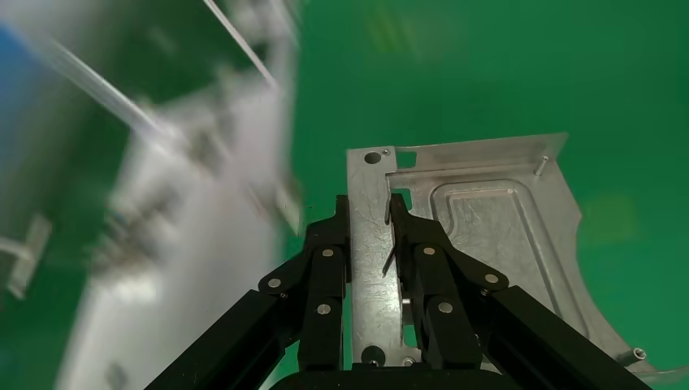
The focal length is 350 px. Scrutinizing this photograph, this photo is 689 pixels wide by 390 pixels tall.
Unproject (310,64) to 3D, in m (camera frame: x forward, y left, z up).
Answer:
(0.491, 0.048, 0.188)

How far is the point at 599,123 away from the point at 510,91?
0.088 m

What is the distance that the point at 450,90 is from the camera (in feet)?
1.302

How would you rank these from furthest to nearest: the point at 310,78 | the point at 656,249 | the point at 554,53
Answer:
the point at 310,78, the point at 554,53, the point at 656,249

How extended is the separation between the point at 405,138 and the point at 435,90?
0.068 metres

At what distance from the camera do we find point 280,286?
107mm

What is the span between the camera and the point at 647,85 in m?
0.325

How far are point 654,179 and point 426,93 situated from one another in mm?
227

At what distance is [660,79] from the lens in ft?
1.061

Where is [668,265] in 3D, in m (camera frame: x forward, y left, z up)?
(0.270, -0.248, -0.051)

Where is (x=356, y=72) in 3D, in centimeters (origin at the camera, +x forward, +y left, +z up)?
(45.8, -1.4, 16.4)

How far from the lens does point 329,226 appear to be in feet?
0.453

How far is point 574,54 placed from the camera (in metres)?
0.361

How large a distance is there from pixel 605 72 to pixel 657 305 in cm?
22.0

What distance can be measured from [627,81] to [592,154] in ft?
0.276

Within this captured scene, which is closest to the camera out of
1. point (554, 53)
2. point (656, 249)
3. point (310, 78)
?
point (656, 249)

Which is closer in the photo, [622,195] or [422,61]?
[622,195]

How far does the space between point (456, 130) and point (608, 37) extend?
176 millimetres

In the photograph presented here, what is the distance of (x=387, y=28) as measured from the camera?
0.470 m

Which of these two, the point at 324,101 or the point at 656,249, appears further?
the point at 324,101

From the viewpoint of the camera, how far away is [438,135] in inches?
14.98

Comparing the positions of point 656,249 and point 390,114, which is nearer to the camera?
point 656,249

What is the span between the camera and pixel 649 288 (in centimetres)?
26.7
